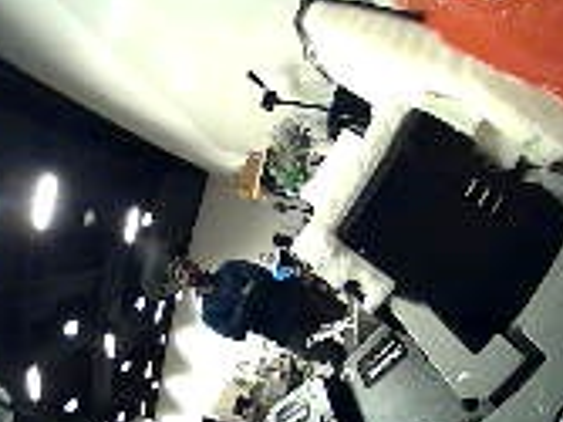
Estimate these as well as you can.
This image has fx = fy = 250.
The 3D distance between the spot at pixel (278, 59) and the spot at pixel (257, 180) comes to 167 cm.
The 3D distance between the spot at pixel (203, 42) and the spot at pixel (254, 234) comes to 615 cm.
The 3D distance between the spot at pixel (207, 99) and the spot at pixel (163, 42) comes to 69 cm.
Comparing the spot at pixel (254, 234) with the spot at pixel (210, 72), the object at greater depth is the spot at pixel (254, 234).
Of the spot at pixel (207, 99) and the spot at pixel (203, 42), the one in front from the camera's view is the spot at pixel (203, 42).
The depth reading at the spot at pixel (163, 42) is 105 cm.
